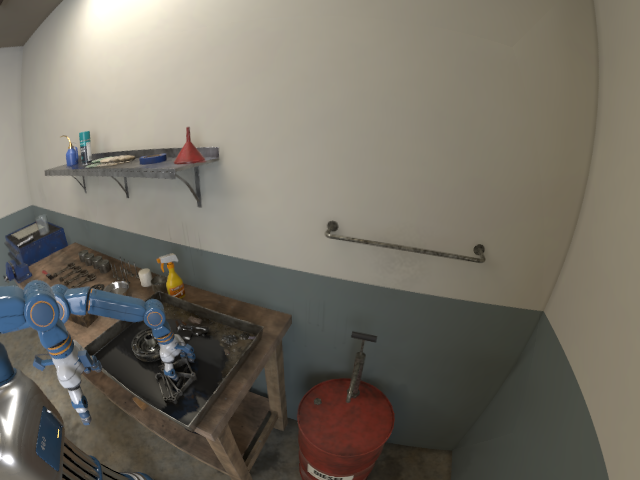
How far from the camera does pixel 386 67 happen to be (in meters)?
0.717

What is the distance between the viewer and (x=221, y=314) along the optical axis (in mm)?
1051

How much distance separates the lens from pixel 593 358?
46.7 centimetres

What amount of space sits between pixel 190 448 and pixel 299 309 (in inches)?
37.06

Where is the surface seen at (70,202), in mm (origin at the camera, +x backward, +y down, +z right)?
(-1511, -274, -1826)

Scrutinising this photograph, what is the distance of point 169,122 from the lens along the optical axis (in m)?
1.007

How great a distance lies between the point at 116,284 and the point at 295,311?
0.946m

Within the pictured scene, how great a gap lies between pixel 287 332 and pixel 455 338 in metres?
0.717

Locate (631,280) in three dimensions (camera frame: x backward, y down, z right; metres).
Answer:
(-0.385, 0.098, 0.753)

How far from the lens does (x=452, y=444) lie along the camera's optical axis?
1238 millimetres

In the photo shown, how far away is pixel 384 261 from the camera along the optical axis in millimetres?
954

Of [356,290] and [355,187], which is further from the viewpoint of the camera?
[356,290]

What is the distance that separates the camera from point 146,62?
0.930 metres

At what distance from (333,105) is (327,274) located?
58.9 cm

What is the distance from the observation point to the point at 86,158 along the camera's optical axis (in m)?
1.092

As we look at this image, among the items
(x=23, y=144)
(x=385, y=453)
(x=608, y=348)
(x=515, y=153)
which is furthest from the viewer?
(x=23, y=144)

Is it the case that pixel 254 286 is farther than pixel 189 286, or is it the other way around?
pixel 189 286

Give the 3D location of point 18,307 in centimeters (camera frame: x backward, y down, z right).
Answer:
(-25.4, 10.5, -46.7)

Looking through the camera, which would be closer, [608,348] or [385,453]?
[608,348]

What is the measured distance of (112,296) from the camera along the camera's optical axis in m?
0.651

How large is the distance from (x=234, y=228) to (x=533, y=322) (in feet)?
4.069

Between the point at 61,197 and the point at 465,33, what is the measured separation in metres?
2.617

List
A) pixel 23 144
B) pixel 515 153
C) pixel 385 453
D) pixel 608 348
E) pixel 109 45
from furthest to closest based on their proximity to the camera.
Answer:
pixel 23 144 > pixel 385 453 > pixel 109 45 > pixel 515 153 > pixel 608 348
